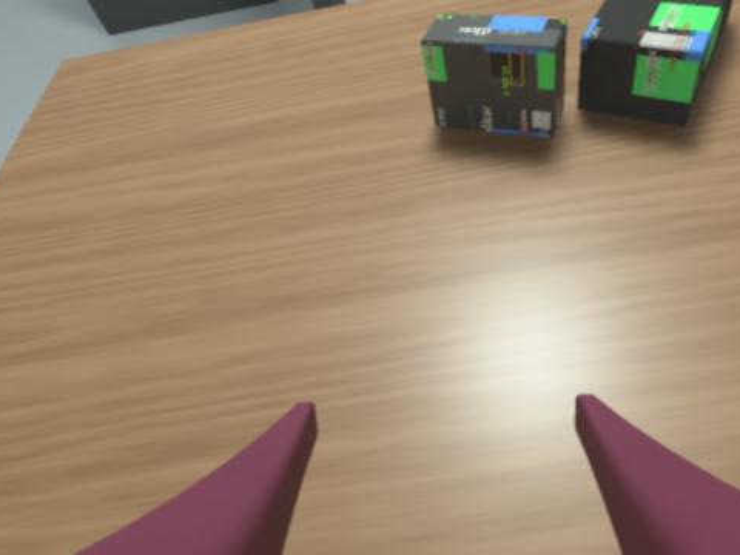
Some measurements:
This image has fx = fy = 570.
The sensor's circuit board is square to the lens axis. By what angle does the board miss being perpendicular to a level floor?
49°
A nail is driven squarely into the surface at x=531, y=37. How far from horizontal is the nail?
89°
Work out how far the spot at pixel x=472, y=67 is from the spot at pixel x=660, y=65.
0.087 m
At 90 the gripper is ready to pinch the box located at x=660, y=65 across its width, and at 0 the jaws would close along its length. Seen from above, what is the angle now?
61°
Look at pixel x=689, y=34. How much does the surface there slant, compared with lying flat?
0°
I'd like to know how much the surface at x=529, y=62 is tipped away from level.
90°
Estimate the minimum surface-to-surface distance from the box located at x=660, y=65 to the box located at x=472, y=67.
0.007 m
